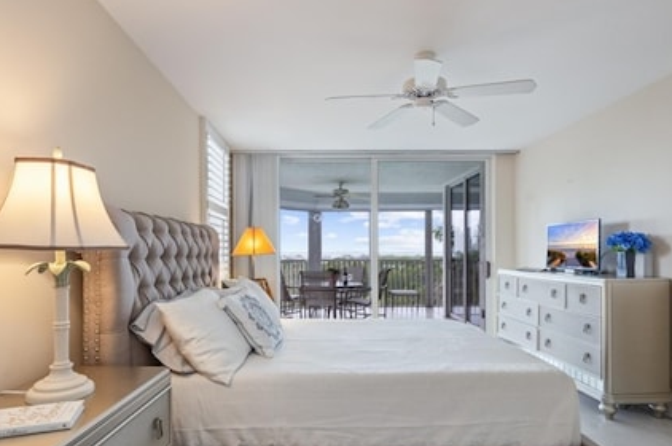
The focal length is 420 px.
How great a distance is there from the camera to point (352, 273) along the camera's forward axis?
23.2 ft

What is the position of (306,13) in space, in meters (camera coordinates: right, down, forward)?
(-0.15, -1.05, 2.24)

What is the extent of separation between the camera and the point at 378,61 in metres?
2.79

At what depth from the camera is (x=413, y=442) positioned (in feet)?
5.98

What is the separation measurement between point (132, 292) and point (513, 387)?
5.88ft

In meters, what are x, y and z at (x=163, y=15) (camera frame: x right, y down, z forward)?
(-0.88, -1.05, 2.23)

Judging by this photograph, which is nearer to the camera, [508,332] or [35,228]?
[35,228]

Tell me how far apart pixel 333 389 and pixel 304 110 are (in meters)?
2.59

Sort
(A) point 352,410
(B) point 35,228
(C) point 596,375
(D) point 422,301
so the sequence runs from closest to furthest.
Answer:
1. (B) point 35,228
2. (A) point 352,410
3. (C) point 596,375
4. (D) point 422,301

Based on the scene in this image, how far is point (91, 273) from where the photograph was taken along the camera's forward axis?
1809 millimetres

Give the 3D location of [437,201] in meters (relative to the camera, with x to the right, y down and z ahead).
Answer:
(1.83, -0.36, 7.85)

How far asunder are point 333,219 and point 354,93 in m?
3.93

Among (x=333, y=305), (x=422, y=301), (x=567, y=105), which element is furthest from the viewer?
(x=422, y=301)

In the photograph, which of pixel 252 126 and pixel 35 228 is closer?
pixel 35 228

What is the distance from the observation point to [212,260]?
11.4 ft

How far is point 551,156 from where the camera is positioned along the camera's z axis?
15.4ft

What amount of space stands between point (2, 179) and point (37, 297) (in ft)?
1.54

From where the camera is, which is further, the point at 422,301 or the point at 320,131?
the point at 422,301

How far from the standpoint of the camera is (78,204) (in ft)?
4.19

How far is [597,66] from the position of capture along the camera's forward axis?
298 centimetres

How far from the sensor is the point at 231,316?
2239 millimetres

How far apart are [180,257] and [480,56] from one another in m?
2.29

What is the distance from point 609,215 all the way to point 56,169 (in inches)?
159
